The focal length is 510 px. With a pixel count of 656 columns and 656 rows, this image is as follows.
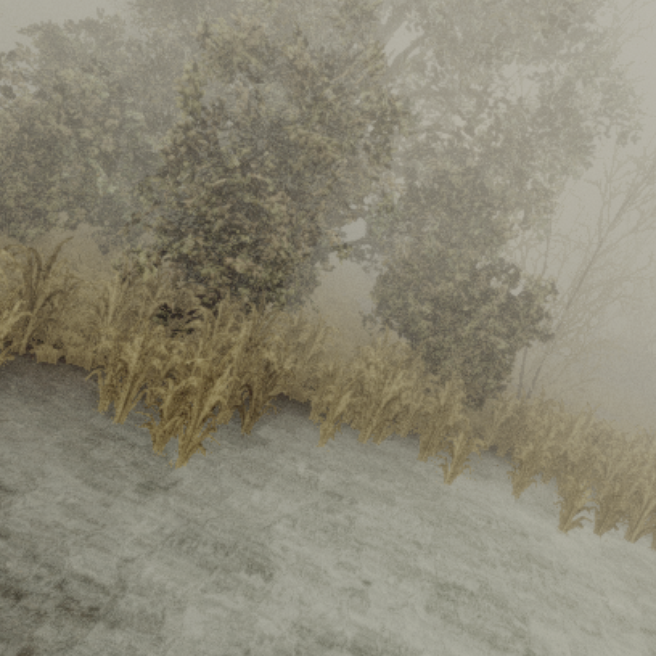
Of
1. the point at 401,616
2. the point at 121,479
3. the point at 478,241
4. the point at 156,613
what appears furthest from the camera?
the point at 478,241

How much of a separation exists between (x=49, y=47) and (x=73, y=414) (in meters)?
12.8

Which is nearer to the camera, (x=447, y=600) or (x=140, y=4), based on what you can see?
(x=447, y=600)

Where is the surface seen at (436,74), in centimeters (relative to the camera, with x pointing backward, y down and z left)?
(-1381, -719, -311)

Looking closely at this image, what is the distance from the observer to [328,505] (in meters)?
7.94

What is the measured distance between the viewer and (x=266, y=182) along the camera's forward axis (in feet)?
32.2

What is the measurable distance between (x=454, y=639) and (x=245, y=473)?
351cm

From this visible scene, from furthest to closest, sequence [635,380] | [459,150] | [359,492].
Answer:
[635,380] → [459,150] → [359,492]

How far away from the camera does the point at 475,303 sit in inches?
506

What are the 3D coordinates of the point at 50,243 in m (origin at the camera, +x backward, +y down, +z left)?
(-14.11, -2.30, 7.28)

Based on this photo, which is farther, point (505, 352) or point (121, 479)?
point (505, 352)

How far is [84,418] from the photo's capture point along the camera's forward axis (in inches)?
306

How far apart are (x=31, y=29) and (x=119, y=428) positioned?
1303cm

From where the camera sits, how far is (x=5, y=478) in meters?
6.13

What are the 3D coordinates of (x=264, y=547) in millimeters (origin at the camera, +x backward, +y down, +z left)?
(-6575, 2629, 732)

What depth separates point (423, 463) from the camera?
10.6m

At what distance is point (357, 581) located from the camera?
21.7 ft

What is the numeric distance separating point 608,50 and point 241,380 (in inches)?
472

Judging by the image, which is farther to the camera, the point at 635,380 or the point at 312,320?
the point at 635,380

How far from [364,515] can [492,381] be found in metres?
6.30

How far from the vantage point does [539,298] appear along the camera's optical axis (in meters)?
12.3

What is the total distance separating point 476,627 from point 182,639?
362 cm

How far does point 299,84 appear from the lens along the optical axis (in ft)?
28.8
